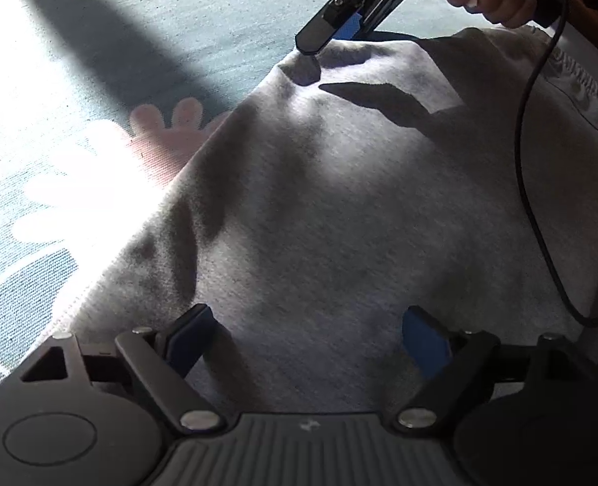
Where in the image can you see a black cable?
[520, 168]

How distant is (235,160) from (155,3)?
0.220 metres

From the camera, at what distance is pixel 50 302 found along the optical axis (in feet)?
0.500

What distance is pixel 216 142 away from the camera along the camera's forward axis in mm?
183

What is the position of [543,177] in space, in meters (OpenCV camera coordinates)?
(0.195, -0.050, 0.245)

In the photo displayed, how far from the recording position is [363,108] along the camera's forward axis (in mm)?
213

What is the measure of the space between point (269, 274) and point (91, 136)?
14.6 cm

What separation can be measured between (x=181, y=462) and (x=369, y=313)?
0.404 ft

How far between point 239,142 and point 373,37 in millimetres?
199

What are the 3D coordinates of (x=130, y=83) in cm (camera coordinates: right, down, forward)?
(-12.0, -11.0, 22.4)

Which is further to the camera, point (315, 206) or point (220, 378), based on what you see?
point (315, 206)

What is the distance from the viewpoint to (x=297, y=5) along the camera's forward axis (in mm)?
302

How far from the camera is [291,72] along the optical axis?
21.6 centimetres

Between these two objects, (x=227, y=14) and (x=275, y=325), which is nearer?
(x=275, y=325)

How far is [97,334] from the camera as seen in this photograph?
0.449 ft

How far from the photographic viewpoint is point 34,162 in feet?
0.597

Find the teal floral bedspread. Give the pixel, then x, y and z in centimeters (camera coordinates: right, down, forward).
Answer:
[194, 3], at (-9.7, -21.5, 27.5)

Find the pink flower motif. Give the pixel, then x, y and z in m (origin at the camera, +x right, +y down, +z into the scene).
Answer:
(164, 147), at (-0.080, -0.056, 0.205)

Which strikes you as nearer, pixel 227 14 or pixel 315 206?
pixel 315 206

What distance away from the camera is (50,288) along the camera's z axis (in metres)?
0.155
